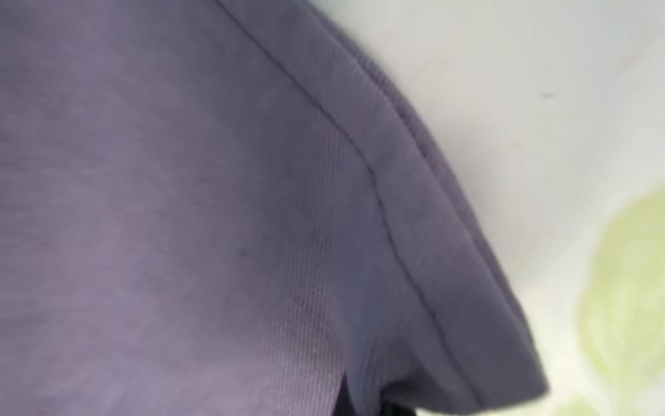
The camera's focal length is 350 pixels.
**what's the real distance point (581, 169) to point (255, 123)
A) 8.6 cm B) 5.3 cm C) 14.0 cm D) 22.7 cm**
A

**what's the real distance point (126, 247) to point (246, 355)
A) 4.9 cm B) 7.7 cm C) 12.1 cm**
A

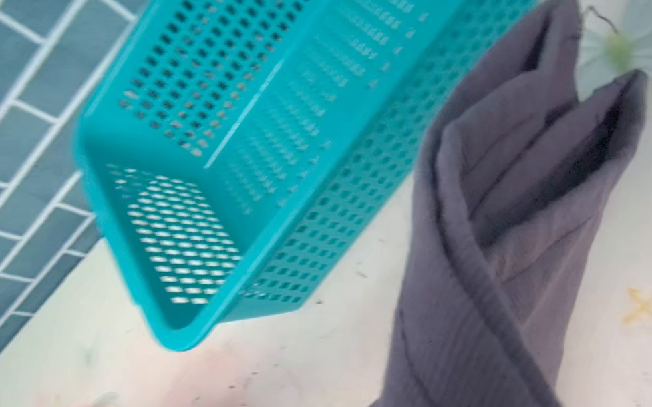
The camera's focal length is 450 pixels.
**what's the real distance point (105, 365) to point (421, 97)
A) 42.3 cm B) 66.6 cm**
A

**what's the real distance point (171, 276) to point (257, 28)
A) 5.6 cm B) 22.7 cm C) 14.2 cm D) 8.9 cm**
B

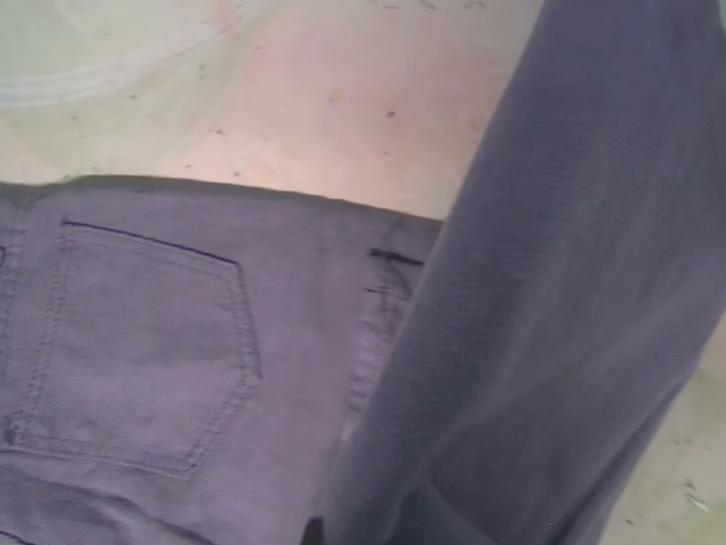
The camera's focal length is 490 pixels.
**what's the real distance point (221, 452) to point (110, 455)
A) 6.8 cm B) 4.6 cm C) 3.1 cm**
A

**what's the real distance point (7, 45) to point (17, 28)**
1.2 cm

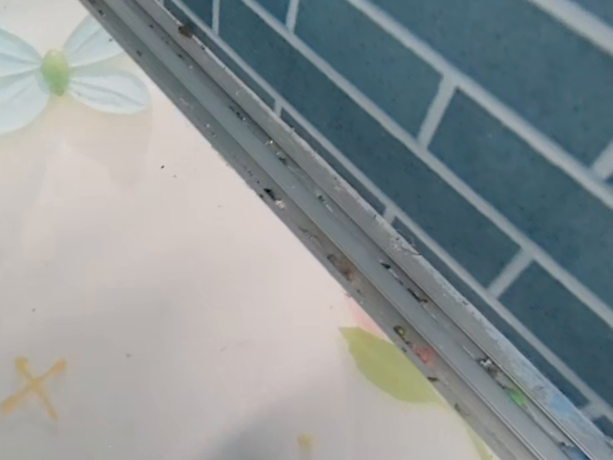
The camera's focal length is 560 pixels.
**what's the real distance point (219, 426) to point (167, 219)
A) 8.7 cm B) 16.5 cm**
A

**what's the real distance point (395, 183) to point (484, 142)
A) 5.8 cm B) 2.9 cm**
A

